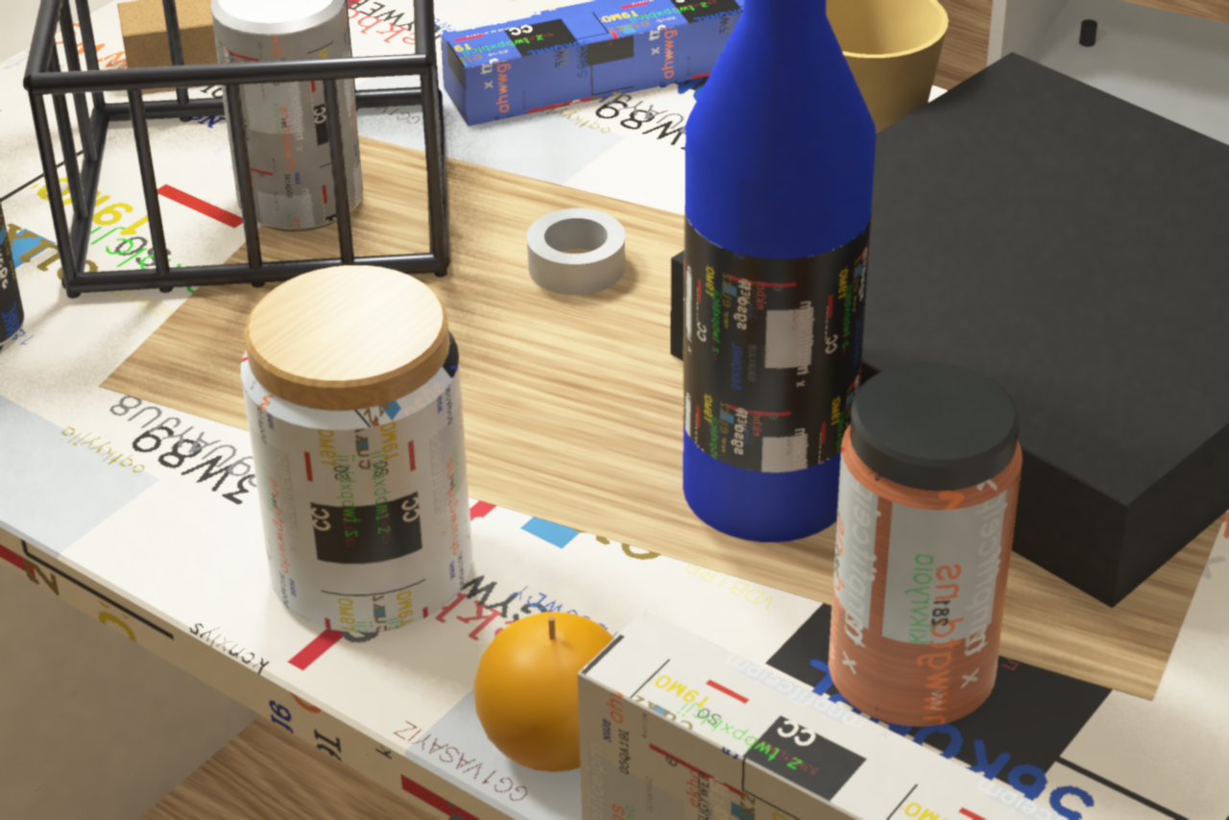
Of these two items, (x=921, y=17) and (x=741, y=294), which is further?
(x=921, y=17)

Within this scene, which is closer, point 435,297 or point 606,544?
point 435,297

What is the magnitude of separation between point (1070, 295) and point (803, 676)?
23.1cm

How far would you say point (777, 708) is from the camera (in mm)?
829

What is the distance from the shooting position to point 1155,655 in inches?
38.13

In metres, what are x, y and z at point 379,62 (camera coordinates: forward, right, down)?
(1.105, -0.110, -0.162)

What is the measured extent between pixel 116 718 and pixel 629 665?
91.4 cm

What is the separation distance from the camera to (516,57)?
4.202ft

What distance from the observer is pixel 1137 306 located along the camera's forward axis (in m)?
1.060

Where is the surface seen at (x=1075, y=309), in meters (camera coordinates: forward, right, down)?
(1.058, 0.207, -0.045)

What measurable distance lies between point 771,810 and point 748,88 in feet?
0.905

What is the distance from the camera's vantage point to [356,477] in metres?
0.925

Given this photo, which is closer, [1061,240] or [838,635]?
[838,635]

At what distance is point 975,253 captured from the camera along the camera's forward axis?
3.590 ft

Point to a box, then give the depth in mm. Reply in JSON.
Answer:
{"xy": [581, 54], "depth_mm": 1294}

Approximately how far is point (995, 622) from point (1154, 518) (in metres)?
0.106

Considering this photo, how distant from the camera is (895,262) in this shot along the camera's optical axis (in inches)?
42.87

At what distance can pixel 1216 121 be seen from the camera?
2141 mm
